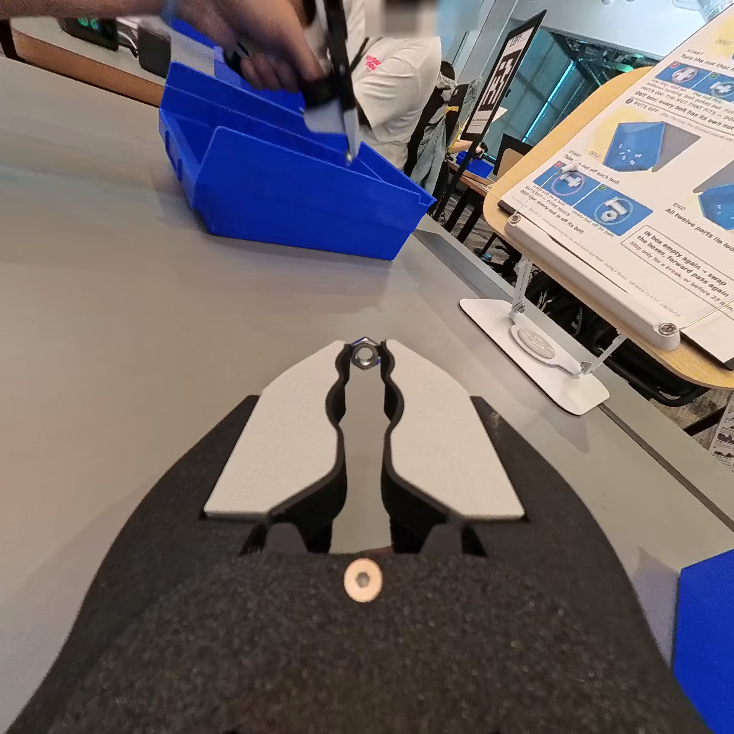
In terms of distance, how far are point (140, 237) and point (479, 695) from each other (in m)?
0.357

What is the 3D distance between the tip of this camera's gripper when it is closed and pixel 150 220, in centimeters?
29.3

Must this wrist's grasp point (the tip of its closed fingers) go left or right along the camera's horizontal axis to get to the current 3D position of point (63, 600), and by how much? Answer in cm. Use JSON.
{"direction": "left", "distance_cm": 11.2}

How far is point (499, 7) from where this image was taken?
181.61 inches

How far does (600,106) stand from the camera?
0.365 metres

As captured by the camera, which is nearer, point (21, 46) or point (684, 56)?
point (684, 56)

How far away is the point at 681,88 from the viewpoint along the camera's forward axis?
1.077ft

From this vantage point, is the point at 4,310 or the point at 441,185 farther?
the point at 441,185

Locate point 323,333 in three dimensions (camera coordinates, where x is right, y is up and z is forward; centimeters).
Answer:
(-4.0, 3.2, 28.9)

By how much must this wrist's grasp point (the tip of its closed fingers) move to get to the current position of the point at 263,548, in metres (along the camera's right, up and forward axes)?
(-0.020, -0.046, -0.081)

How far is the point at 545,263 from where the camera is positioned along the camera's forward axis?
0.353 metres

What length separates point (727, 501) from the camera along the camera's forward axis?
0.381 m

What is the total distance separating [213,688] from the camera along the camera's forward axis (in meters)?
0.039

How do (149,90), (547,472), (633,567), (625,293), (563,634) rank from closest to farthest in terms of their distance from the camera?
(563,634)
(547,472)
(633,567)
(625,293)
(149,90)

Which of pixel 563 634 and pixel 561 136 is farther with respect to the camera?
pixel 561 136

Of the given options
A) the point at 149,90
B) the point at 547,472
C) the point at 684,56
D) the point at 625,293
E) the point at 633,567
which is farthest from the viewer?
the point at 149,90

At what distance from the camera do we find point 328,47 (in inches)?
11.61

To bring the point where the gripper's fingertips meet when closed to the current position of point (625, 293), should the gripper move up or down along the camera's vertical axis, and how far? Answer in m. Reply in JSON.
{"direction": "up", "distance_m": 0.061}

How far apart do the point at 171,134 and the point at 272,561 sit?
1.480ft

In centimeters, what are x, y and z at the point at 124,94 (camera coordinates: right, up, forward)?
(-41.5, 46.6, 52.6)

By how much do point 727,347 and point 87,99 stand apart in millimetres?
805

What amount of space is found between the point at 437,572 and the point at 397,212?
0.429m

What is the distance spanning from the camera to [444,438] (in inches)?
3.15

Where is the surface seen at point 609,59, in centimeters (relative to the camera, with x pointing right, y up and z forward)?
(367.5, 467.3, 467.4)

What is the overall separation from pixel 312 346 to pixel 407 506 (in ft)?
0.699

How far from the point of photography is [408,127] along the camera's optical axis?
1.153m

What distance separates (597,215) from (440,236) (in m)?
0.408
